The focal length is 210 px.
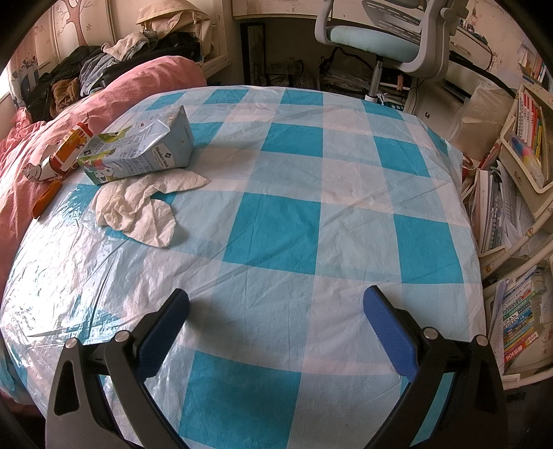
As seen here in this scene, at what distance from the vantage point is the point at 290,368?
0.089 meters

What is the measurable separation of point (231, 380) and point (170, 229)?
10.3cm

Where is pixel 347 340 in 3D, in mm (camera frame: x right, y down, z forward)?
(36, 56, 96)

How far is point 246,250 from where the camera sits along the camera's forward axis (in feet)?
0.415

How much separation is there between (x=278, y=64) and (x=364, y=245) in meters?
1.400

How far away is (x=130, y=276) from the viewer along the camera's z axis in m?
0.115

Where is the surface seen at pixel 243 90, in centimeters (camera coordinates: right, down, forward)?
(-5.1, -21.6, 27.0)

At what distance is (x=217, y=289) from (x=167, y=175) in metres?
0.114

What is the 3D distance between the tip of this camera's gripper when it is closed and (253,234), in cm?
3.8

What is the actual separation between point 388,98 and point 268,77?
2.197 feet

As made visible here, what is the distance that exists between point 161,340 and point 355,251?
115 millimetres

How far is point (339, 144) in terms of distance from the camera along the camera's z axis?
186 millimetres

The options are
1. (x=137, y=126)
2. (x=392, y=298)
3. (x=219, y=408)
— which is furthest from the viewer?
(x=137, y=126)

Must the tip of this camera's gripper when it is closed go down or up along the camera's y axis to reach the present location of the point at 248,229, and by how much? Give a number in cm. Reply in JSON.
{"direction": "up", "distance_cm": 3.8}

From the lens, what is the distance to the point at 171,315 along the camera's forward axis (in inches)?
3.27

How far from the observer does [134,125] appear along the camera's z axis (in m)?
0.163

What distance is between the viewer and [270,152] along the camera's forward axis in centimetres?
17.9

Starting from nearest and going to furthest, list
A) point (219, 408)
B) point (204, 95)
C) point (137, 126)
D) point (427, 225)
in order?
point (219, 408) → point (427, 225) → point (137, 126) → point (204, 95)

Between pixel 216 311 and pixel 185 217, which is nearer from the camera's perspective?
pixel 216 311

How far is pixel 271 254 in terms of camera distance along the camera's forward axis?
0.410ft

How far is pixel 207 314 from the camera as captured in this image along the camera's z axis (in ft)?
0.344

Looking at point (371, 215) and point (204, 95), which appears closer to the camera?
point (371, 215)

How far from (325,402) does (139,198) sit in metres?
0.187

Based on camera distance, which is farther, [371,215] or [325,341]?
[371,215]

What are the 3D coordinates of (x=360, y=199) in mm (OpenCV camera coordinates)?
(62, -24, 148)

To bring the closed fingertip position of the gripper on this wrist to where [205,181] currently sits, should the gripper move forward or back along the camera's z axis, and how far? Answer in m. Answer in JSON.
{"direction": "forward", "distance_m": 0.030}

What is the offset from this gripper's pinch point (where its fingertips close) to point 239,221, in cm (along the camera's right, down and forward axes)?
(-2.5, -4.3, 0.9)
